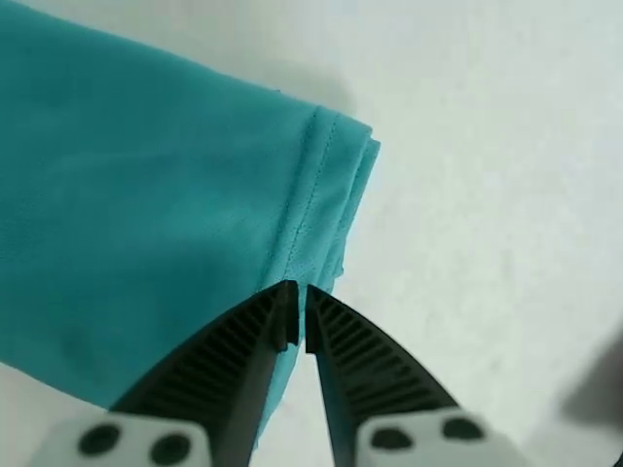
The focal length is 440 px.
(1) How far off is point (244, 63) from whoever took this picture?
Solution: 16.1cm
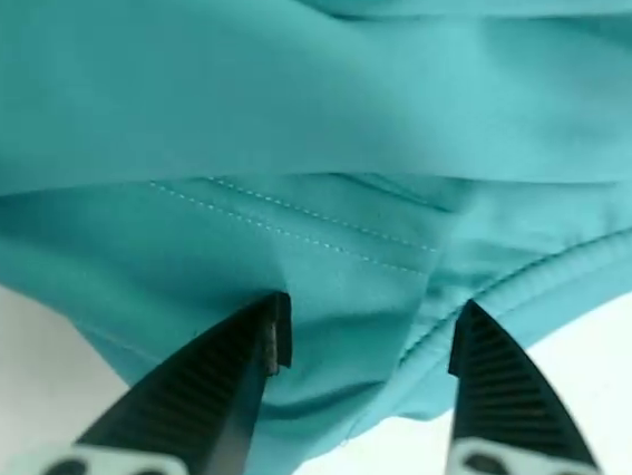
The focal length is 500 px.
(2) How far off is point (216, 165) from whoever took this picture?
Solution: 11.8cm
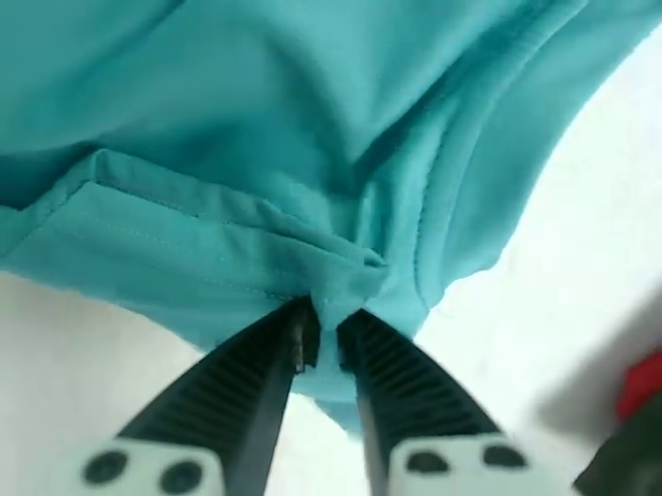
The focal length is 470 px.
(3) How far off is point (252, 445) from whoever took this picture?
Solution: 8.8cm
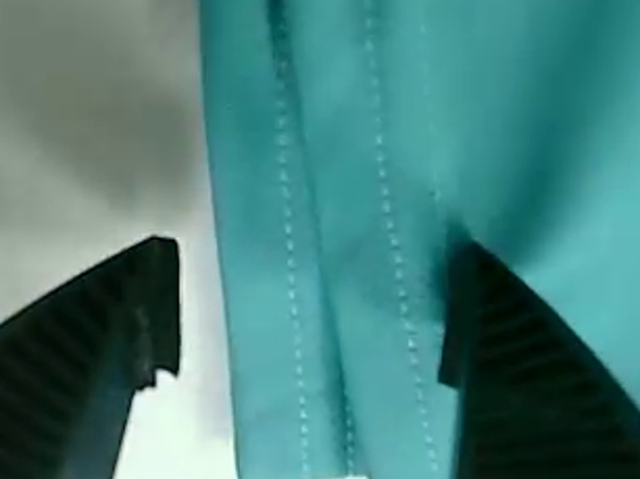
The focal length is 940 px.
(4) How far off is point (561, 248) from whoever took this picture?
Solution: 13.1cm
